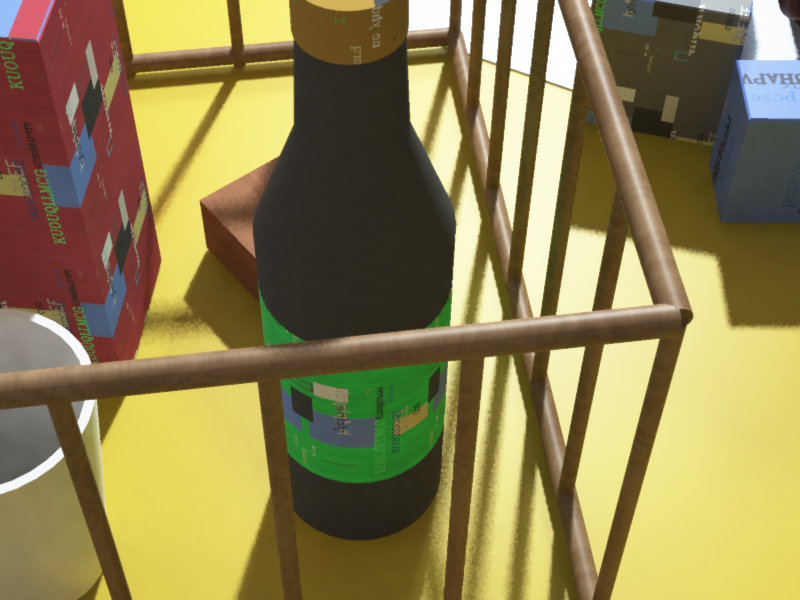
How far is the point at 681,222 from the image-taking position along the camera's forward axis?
1.981ft

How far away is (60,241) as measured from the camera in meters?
0.477

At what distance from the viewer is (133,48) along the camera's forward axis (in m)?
0.668

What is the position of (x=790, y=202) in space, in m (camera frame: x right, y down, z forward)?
(0.163, -0.041, 0.591)

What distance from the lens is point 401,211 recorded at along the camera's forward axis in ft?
1.273

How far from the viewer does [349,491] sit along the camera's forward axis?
480 mm

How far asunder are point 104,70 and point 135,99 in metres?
0.173

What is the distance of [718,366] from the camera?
55.7cm

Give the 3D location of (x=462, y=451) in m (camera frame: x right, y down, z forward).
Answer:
(0.017, 0.041, 0.380)

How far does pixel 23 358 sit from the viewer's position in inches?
18.13

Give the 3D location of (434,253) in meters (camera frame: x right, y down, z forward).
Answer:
(0.010, -0.013, 0.403)

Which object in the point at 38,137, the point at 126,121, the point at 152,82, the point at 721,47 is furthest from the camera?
the point at 152,82

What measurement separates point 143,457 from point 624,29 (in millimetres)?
264

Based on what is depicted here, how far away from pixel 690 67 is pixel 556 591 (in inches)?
9.24

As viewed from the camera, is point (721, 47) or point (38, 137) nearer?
point (38, 137)

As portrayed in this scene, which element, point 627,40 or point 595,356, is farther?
point 627,40

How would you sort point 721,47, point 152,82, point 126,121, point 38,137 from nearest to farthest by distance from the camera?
point 38,137, point 126,121, point 721,47, point 152,82

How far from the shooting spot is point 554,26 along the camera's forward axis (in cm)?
67.9

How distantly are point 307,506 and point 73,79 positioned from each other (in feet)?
0.552

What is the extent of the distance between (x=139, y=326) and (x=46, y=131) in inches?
5.40

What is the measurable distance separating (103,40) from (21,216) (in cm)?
6.5

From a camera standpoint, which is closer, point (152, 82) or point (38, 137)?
point (38, 137)

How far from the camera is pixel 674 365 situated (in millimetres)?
362
